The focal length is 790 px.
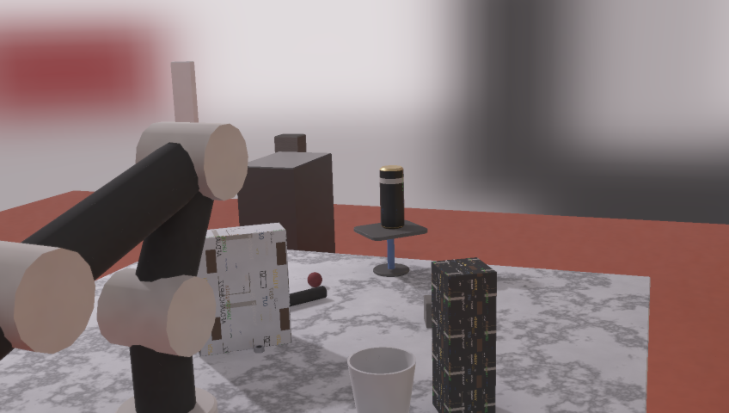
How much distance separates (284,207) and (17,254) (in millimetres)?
1997

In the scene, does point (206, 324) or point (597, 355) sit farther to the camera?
point (597, 355)

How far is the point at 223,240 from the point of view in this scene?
4.230ft

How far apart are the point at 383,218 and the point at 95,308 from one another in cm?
62.3

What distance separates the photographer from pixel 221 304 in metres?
1.309

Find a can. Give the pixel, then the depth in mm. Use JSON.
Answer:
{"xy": [392, 196], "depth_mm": 1699}

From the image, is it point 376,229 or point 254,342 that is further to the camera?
point 376,229

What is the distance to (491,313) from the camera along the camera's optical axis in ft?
3.400

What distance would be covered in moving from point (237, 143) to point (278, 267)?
31.3 cm

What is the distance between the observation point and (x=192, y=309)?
3.319 feet

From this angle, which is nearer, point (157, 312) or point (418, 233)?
point (157, 312)

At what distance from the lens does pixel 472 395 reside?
1055 mm

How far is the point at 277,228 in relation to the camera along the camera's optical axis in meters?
1.330

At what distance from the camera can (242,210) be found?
2.814 m

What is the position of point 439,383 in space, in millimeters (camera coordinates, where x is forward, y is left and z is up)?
(1083, -104, -243)

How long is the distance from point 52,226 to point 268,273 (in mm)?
523

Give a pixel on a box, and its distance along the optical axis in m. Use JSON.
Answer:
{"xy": [463, 335], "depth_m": 1.034}

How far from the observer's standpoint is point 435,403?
1111 mm

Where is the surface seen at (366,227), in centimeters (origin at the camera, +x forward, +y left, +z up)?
(174.0, -0.5, -4.7)
